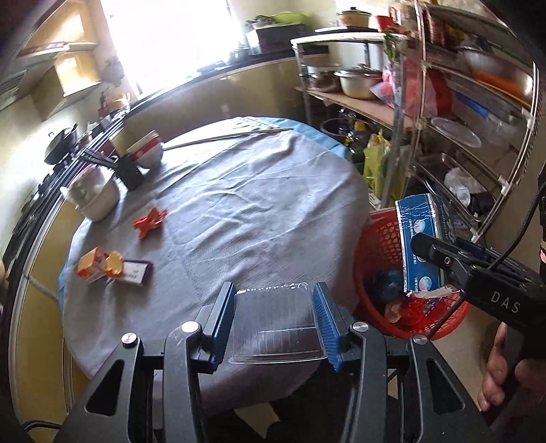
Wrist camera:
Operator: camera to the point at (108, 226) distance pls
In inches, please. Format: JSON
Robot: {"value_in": 18.1}
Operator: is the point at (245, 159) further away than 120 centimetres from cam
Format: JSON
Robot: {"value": false}
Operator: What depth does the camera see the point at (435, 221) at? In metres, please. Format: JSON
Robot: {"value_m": 0.129}
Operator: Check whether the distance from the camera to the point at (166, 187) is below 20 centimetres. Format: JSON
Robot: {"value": false}
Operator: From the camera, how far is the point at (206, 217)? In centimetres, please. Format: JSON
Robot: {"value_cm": 37.6}
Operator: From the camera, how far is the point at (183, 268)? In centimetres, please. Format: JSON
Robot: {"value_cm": 31.5}
